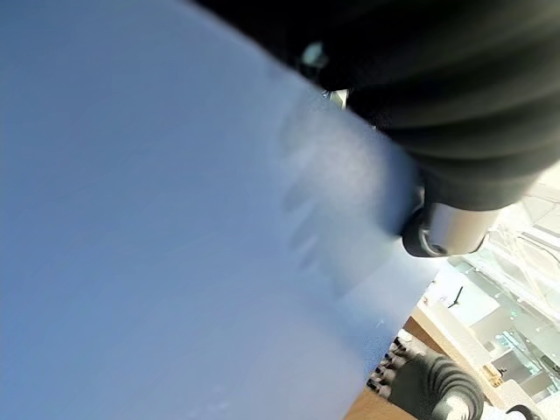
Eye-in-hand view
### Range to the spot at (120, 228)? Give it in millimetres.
58mm.

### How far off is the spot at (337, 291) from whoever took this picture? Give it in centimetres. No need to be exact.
10cm.

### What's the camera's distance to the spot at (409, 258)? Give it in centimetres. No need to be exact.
12cm.

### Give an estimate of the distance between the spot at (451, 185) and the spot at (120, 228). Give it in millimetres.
85mm.

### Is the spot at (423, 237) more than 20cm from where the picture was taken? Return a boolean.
False

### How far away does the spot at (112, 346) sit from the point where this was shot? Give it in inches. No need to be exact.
3in.

